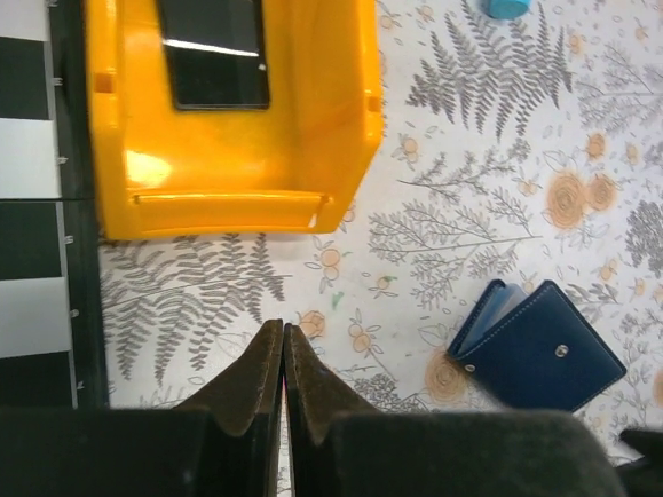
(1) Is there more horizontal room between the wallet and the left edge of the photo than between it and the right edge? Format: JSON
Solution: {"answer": "yes"}
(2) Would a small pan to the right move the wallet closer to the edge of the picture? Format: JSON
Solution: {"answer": "no"}
